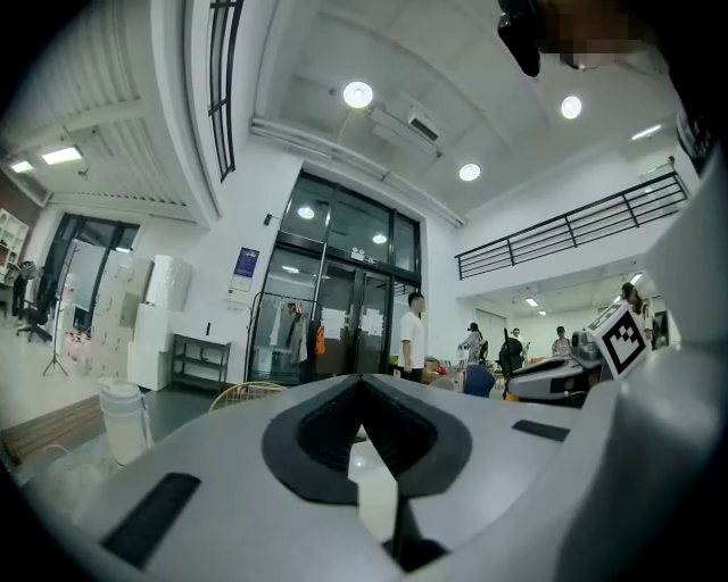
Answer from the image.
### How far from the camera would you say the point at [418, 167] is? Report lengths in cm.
about 414.5 centimeters

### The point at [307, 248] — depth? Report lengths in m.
about 3.110 meters

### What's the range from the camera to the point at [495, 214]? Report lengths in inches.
about 154.2 inches

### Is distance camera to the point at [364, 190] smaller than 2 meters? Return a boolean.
false

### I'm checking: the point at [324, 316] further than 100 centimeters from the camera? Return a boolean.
true

